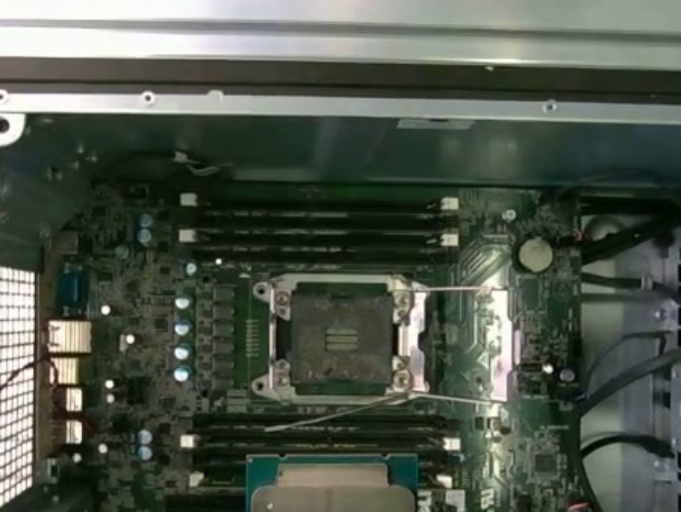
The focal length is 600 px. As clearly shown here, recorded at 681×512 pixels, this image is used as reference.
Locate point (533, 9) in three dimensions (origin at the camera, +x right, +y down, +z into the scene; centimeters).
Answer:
(12.0, -15.3, 39.6)

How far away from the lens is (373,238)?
0.36 meters

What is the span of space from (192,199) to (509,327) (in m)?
0.18

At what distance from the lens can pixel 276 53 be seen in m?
0.38

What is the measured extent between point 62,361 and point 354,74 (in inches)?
8.51

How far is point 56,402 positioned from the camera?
316 mm

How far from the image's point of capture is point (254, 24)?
0.38 m

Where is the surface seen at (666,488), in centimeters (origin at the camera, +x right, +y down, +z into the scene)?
(20.2, 14.5, 37.4)

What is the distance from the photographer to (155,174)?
33.5cm

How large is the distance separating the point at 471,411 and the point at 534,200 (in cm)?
13.1

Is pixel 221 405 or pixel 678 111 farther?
pixel 221 405

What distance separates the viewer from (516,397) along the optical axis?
0.36 meters

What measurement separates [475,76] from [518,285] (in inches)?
7.11

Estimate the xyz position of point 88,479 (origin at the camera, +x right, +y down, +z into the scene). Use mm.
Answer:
(-146, 129, 329)

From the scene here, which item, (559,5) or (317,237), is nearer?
(317,237)

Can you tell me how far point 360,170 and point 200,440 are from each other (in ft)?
0.57

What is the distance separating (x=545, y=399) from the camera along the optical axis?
35.9cm

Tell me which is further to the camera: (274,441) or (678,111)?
(274,441)

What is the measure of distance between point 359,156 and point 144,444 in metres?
0.20

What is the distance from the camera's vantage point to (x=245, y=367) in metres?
0.34

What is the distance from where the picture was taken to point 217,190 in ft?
1.15

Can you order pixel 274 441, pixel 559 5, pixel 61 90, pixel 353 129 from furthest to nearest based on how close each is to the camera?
1. pixel 559 5
2. pixel 274 441
3. pixel 353 129
4. pixel 61 90

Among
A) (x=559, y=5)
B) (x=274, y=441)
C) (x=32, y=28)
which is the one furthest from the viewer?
(x=559, y=5)
